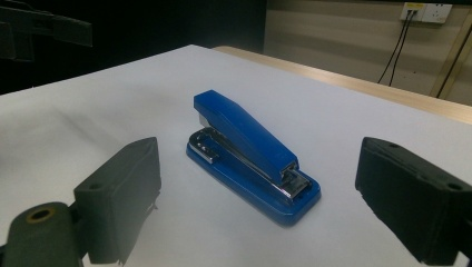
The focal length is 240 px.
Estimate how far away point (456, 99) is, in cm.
116.3
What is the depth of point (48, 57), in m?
0.67
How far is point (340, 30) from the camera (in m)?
1.30
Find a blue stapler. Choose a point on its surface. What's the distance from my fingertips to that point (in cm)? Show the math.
Where the fingertips would meet: at (254, 147), depth ≈ 11.2 cm
Blue stapler: at (233, 147), depth ≈ 21.5 cm
Forward = object depth − fingertip depth = 21.5 − 11.2 = 10.3 cm
Right of the fingertips ≈ -1.1 cm
Down from the fingertips ≈ 0.6 cm
Straight-line distance = √(forward² + right² + down²) = √(10.3² + (-1.1)² + 0.6²) = 10.4 cm
